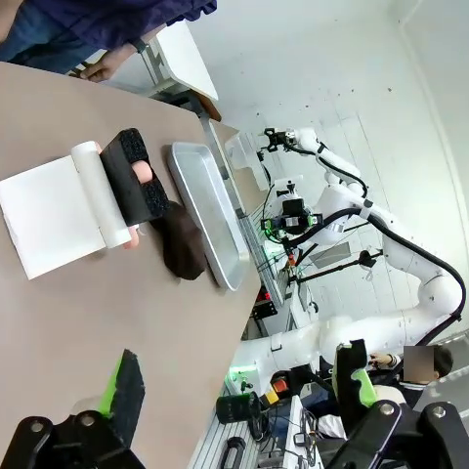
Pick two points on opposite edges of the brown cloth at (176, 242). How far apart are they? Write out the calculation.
Physical span ≈ 7.0 cm
Opposite edges: (163, 247), (202, 233)
Span in the image = √((202 - 163)² + (247 - 233)²) = 41 px
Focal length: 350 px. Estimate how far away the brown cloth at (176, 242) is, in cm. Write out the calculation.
Distance from the camera = focal length · physical span / span in the image = 350 · 7.0 / 41 = 59.8 cm
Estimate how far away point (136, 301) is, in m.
0.48
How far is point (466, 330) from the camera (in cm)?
343.9
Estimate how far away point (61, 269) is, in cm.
36.4
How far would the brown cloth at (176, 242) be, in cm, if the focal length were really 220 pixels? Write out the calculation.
Distance from the camera = focal length · physical span / span in the image = 220 · 7.0 / 41 = 37.6 cm
